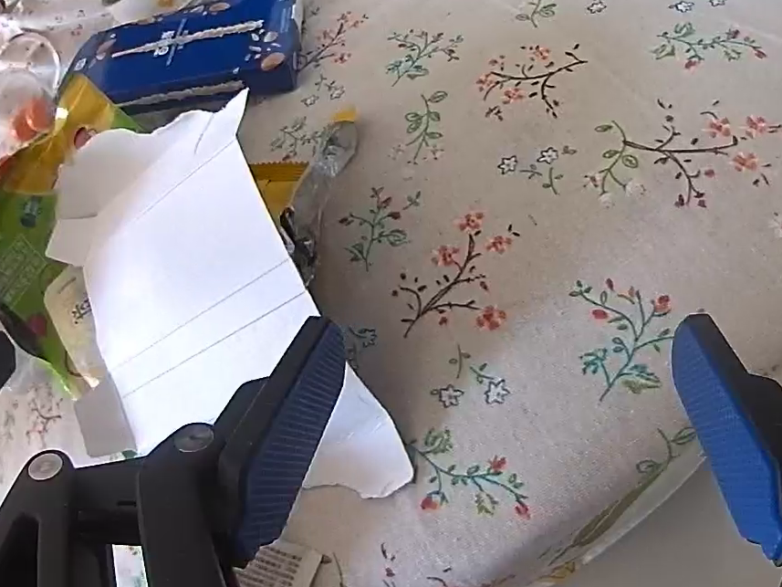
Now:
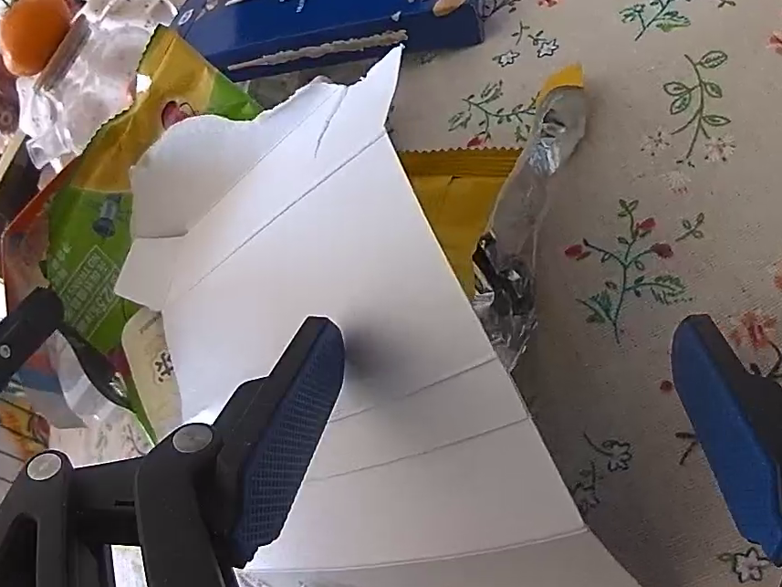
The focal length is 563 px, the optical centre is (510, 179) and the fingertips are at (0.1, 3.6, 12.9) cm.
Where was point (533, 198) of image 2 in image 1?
[318, 191]
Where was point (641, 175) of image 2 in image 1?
[385, 172]
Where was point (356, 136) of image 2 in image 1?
[218, 143]
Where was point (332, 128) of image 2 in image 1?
[204, 138]
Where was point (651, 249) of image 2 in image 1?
[388, 215]
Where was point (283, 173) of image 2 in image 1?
[170, 168]
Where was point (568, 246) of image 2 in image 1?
[340, 218]
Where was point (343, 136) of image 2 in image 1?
[210, 143]
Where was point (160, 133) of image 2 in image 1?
[74, 149]
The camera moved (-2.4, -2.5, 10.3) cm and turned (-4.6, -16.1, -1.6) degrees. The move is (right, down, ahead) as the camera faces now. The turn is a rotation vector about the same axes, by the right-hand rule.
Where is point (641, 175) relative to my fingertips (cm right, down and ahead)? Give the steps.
Match in image 1: (385, 172)
Lens distortion: small
With the camera's turn undone = (385, 172) rotated by (4.6, 16.1, 1.6) degrees = (546, 126)
Disparity in x = 546 - 641 = -95 px
Pixels from centre = 546 - 510 = 36 px
Depth = (focal length · move right - pixels from centre · move ahead) / disparity = (563 · (-2.4) - 36 · 10.3) / (-95) = (-1351.2 - 370.8) / (-95) = -1722 / (-95) = 18.1 cm
Right of the camera = (x - centre x) · depth / focal length = (641 - 510) · 18.1 / 563 = 4.2 cm
Down from the camera = (y - centre y) · depth / focal length = (175 - 179) · 18.1 / 563 = -0.1 cm
Offset = (right, down, depth) - fingertips = (4.2, -0.1, 18.1) - (0.1, 3.6, 12.9) = (4.1, -3.7, 5.2) cm
Would the fingertips close on that exact spot? no
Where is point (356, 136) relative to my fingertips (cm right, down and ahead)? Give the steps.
Match in image 1: (218, 143)
Lens distortion: too large to triangulate
Depth ≈ 13.9 cm
Right of the camera = (x - centre x) · depth / focal length = (356 - 510) · 13.9 / 563 = -3.8 cm
Down from the camera = (y - centre y) · depth / focal length = (136 - 179) · 13.9 / 563 = -1.1 cm
Offset = (right, down, depth) - fingertips = (-3.8, -1.1, 13.9) - (0.1, 3.6, 12.9) = (-3.9, -4.7, 1.0) cm
Would the fingertips close on that exact spot? no
